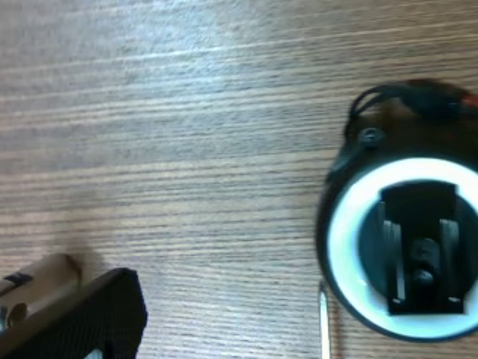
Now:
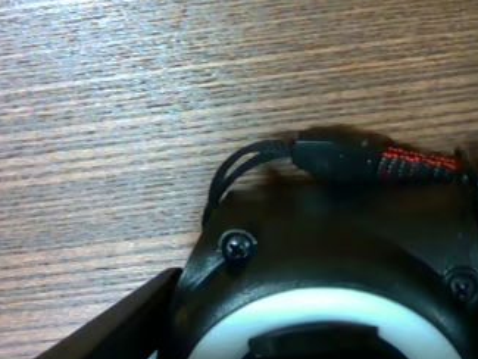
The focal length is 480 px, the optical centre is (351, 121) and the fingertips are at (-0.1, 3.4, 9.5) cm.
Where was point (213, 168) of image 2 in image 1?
[353, 103]
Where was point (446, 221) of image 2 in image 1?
out of view
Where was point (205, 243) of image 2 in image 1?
[349, 143]
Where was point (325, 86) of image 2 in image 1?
[436, 49]
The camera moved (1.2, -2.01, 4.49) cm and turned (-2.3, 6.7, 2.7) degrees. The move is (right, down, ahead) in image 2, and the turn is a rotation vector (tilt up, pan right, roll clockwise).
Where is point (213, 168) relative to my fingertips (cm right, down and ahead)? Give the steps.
Match in image 1: (353, 103)
Lens distortion: small
Without the rotation = (353, 103) rotated by (2.3, -6.7, -2.7) degrees = (295, 85)
Parallax in y = 85 - 168 = -83 px
Pixels from centre = 85 - 121 = -36 px
Depth = (focal length * move down - pixels from centre * move ahead) / parallax = (480 * (-2.01) - (-36) * 4.49) / (-83) = (-964.8 - (-161.64)) / (-83) = -803.16 / (-83) = 9.7 cm
Right of the camera = (x - centre x) * depth / focal length = (213 - 351) * 9.7 / 480 = -2.8 cm
Down from the camera = (y - centre y) * depth / focal length = (168 - 121) * 9.7 / 480 = 0.9 cm
From the fingertips = (right, down, depth) - fingertips = (-2.8, 0.9, 9.7) - (-0.1, 3.4, 9.5) = (-2.7, -2.5, 0.2) cm
Would the fingertips close on that exact spot? no
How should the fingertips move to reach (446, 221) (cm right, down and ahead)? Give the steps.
Match in image 1: out of view, so can't triangulate
Estimated depth ≈ 8.1 cm
Right of the camera = (x - centre x) * depth / focal length = (446 - 351) * 8.1 / 480 = 1.6 cm
Down from the camera = (y - centre y) * depth / focal length = (221 - 121) * 8.1 / 480 = 1.7 cm
From the fingertips = (right, down, depth) - fingertips = (1.6, 1.7, 8.1) - (-0.1, 3.4, 9.5) = (1.7, -1.7, -1.4) cm
Would the fingertips close on that exact spot? no
